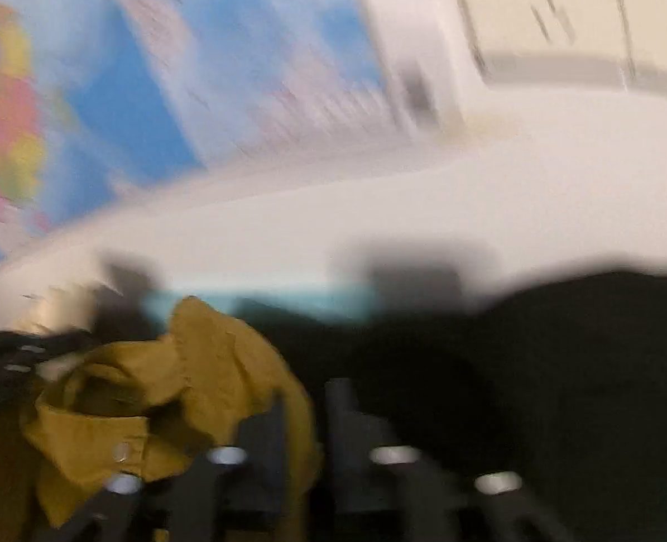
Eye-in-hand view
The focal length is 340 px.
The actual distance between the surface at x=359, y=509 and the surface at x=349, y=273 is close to 189 mm.
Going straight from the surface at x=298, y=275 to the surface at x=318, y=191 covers 74 mm.
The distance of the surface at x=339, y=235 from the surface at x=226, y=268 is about 106 mm.
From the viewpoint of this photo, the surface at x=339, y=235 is 227 mm away.
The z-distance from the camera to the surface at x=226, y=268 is 276 mm.
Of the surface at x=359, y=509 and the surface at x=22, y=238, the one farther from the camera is the surface at x=22, y=238.
